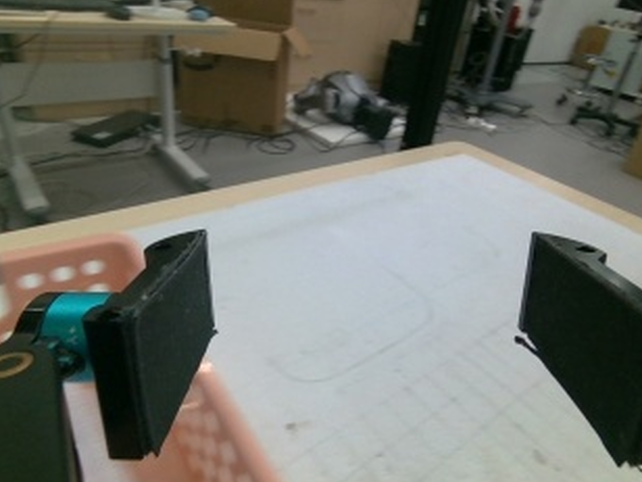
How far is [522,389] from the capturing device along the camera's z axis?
30.7 cm

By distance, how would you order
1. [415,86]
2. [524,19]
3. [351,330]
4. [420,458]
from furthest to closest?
[524,19] → [415,86] → [351,330] → [420,458]

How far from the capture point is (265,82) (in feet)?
7.426

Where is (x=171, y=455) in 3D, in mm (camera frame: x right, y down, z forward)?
(-78, 112, 237)

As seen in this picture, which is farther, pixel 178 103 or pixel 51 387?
pixel 178 103

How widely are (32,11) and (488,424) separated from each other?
1568mm

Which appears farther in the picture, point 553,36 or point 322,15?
point 553,36

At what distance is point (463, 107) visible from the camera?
333.9cm

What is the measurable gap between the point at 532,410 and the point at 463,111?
10.667 ft

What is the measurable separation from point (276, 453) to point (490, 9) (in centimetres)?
392.1

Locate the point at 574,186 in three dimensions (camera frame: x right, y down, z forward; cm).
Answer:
(130.8, -28.1, 231.6)

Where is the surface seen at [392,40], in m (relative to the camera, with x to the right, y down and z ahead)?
(0.496, -1.381, 3.099)

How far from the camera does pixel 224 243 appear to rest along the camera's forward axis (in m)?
0.411

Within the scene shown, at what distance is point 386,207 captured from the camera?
19.92 inches

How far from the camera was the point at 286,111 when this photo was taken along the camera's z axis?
2.683 m

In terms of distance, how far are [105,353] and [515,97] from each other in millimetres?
4308

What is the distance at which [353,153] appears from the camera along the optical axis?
236.4 cm

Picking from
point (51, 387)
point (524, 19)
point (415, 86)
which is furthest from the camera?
point (524, 19)

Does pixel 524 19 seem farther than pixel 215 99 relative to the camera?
Yes

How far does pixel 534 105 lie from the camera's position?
144.61 inches

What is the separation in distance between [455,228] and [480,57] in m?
3.644

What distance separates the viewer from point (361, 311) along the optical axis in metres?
0.354

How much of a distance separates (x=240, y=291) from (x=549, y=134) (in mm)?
3230
